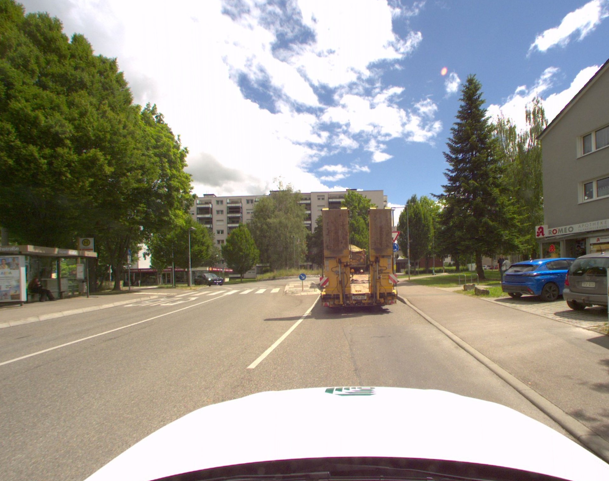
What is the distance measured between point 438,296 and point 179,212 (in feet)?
61.6

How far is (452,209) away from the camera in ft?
73.9

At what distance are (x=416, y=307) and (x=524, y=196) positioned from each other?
879 inches

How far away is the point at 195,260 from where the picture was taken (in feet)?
105

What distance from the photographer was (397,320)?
27.0 ft

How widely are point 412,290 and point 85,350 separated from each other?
14140mm

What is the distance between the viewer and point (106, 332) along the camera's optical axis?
8373mm

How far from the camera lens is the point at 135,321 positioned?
33.3 feet

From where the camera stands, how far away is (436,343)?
5.76 meters

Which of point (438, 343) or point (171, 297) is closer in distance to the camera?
point (438, 343)

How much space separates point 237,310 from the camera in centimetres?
1181

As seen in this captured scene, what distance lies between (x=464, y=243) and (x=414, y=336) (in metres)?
16.7

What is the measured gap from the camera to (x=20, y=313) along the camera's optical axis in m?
11.7

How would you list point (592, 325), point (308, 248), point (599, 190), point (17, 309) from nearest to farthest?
point (592, 325)
point (17, 309)
point (599, 190)
point (308, 248)

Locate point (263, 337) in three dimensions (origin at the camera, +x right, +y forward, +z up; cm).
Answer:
(-87, 697, -218)

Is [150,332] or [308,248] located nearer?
[150,332]

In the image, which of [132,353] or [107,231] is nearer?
[132,353]

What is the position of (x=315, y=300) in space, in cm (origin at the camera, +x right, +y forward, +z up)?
(61, 1458, -284)

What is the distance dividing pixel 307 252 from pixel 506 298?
61.6 metres

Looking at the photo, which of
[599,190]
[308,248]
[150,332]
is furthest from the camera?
[308,248]

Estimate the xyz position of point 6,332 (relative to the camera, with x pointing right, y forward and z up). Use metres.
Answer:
(-7.61, 8.94, -2.42)

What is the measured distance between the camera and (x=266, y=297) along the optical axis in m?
17.1

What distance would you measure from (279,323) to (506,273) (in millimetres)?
8523
